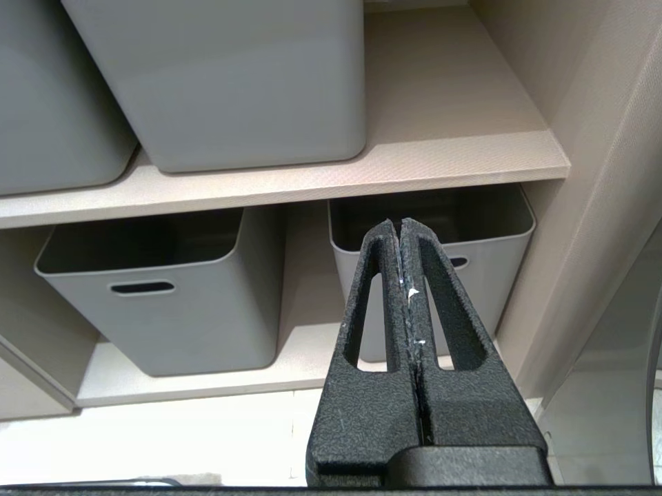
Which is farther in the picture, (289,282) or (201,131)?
(289,282)

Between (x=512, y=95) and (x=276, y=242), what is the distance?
47.6cm

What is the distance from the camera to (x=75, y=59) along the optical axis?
406 mm

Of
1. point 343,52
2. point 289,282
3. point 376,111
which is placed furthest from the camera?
point 289,282

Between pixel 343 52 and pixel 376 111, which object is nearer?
pixel 343 52

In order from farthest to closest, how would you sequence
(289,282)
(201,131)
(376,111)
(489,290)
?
(289,282)
(489,290)
(376,111)
(201,131)

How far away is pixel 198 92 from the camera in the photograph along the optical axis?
1.337 feet

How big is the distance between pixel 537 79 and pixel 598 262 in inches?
8.65

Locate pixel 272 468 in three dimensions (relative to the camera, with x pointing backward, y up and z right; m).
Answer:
(-0.697, -0.342, -0.090)

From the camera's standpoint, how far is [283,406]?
2.510 feet

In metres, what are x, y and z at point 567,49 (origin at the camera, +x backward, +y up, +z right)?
(-0.424, 0.195, 0.232)

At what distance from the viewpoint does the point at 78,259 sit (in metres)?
0.63

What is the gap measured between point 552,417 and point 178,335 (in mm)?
524

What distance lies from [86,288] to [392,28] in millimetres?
578

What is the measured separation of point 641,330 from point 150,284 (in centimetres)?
53.0

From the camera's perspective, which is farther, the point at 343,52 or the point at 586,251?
the point at 586,251

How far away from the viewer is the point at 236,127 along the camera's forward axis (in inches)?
17.15

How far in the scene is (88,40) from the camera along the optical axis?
0.38 metres

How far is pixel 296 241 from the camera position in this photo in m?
0.96

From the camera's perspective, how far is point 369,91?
1.872 feet

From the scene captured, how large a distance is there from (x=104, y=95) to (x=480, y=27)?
537 mm

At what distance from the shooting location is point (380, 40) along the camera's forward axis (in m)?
0.67

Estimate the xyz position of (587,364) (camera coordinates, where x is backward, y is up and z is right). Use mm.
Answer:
(-442, -120, 264)
